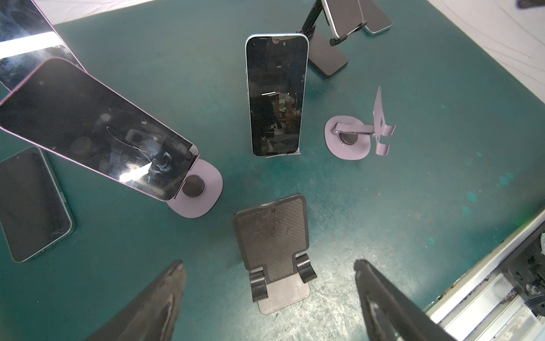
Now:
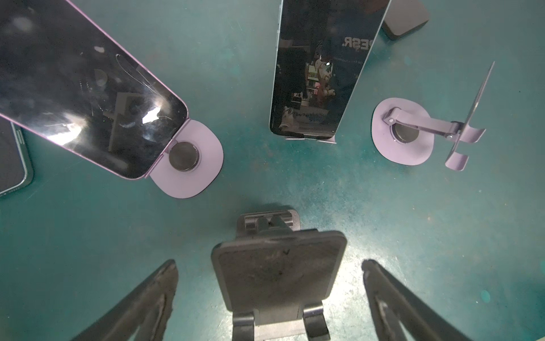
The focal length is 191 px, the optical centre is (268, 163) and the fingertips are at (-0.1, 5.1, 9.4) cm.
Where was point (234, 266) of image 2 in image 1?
[246, 226]
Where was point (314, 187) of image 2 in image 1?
[293, 189]
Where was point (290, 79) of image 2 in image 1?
[262, 117]
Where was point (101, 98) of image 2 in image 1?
[146, 151]
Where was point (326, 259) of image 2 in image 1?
[297, 213]
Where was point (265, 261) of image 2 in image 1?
[263, 219]
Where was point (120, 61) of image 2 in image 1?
[155, 127]
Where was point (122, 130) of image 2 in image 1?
[159, 169]
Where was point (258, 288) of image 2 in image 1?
[263, 243]
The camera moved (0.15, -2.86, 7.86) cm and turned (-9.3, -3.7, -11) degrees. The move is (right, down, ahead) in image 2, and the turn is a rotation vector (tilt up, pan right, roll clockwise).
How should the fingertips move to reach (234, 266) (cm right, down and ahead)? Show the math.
In image 1: (246, 226)
Lens distortion: small
Corrected for the turn = (246, 226) rotated by (9.3, 3.7, 11) degrees = (251, 189)
Disparity in y = 189 - 266 = -77 px
Pixels from centre = 189 - 163 = 26 px
Depth = (focal length * move down - pixels from centre * move ahead) / disparity = (191 * (-2.86) - 26 * 7.86) / (-77) = (-546.26 - 204.36) / (-77) = -750.62 / (-77) = 9.7 cm
Right of the camera ≈ -1.8 cm
Down from the camera ≈ 4.9 cm
Offset = (right, down, depth) - fingertips = (-1.8, 4.9, 9.7) - (-0.1, 5.1, 9.4) = (-1.7, -0.2, 0.3) cm
If I closed now, would that point be between the fingertips? yes
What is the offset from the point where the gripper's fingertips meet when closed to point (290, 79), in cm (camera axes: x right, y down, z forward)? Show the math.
In image 1: (262, 117)
Lens distortion: small
Corrected for the turn = (262, 117) rotated by (9.3, 3.7, 11) degrees = (287, 84)
Disparity in y = 84 - 79 = 5 px, too small to triangulate
Estimated depth ≈ 16.2 cm
Right of the camera ≈ 1.8 cm
Down from the camera ≈ -6.6 cm
Offset = (right, down, depth) - fingertips = (1.8, -6.6, 16.2) - (-0.1, 5.1, 9.4) = (1.9, -11.7, 6.8) cm
If I closed now, would that point be between the fingertips? no
